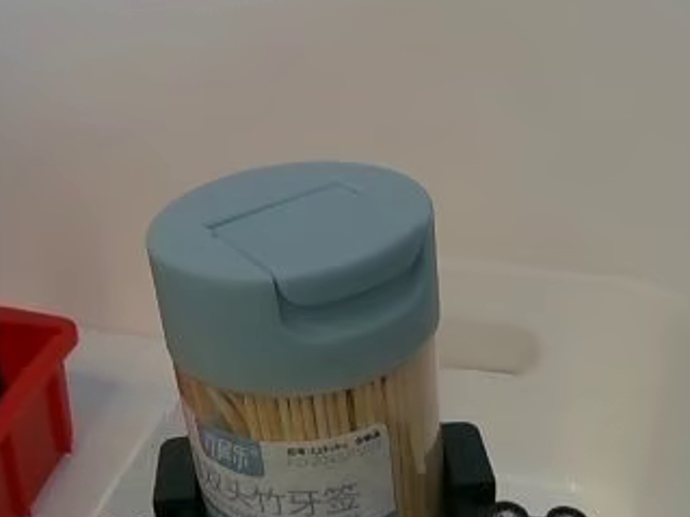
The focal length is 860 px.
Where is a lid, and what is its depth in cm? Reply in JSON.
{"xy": [293, 271], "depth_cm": 11.9}
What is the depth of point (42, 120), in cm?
50.3
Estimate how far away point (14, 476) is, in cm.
39.3
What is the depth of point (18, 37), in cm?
48.4
